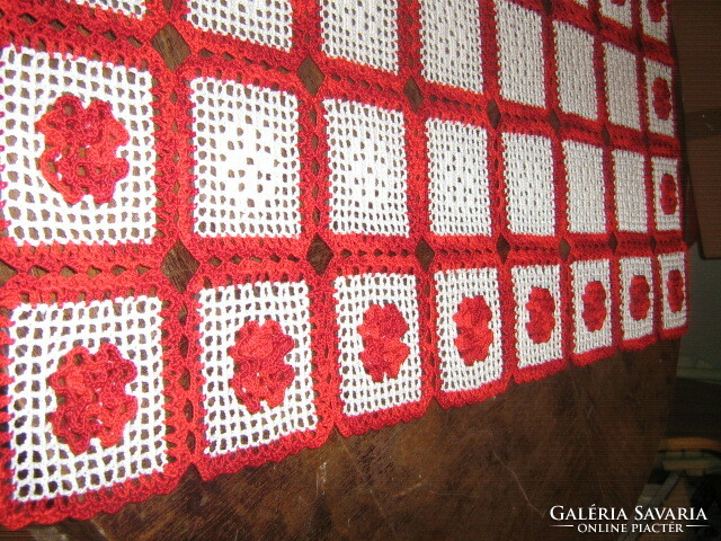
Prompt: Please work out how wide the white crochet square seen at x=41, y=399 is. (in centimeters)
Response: Around 7.4 cm.

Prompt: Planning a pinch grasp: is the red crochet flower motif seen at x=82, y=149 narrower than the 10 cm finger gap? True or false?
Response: True.

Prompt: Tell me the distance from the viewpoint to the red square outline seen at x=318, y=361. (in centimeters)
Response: Around 29.7 cm.

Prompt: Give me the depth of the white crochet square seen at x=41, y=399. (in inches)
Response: Around 9.4 in.

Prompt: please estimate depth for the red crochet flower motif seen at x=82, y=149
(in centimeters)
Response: Around 25.2 cm.

